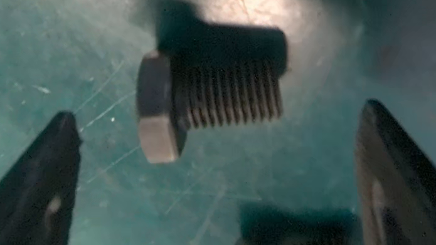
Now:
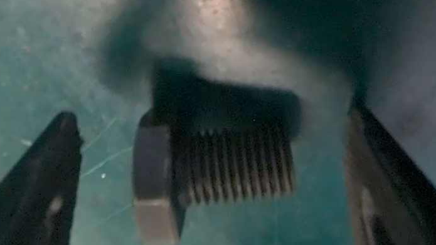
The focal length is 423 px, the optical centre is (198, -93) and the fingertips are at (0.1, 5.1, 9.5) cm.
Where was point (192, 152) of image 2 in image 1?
[190, 78]
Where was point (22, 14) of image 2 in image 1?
out of view
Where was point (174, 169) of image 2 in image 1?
[173, 94]
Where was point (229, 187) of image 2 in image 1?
[223, 112]
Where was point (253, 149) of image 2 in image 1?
[245, 79]
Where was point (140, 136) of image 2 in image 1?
[143, 72]
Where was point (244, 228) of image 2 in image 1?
[242, 166]
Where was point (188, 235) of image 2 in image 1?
[190, 172]
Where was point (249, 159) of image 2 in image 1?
[241, 88]
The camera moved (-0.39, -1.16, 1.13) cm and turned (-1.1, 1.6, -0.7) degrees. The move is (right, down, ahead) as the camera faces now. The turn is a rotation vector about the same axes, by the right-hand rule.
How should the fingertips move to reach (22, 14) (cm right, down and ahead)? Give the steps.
In image 1: out of view, so can't triangulate
Depth ~ 9.9 cm
Right of the camera ~ -4.1 cm
Down from the camera ~ 2.3 cm
From the fingertips = (right, down, depth) - fingertips = (-4.1, 2.3, 9.9) - (0.1, 5.1, 9.5) = (-4.2, -2.8, 0.4) cm
Between the fingers? no
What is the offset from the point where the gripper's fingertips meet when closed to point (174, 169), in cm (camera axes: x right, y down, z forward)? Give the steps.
In image 1: (173, 94)
Lens distortion: small
Without the rotation = (173, 94) rotated by (1.1, -1.6, 0.7) degrees = (159, 84)
Shift in y = 84 - 169 = -85 px
Pixels from centre = 84 - (-93) = 177 px
Depth = (focal length * move down - pixels from centre * move ahead) / shift = (423 * (-1.16) - 177 * 1.13) / (-85) = (-490.68 - 200.01) / (-85) = -690.69 / (-85) = 8.1 cm
Right of the camera ~ -0.5 cm
Down from the camera ~ 4.7 cm
From the fingertips = (right, down, depth) - fingertips = (-0.5, 4.7, 8.1) - (0.1, 5.1, 9.5) = (-0.6, -0.4, -1.4) cm
Between the fingers? yes
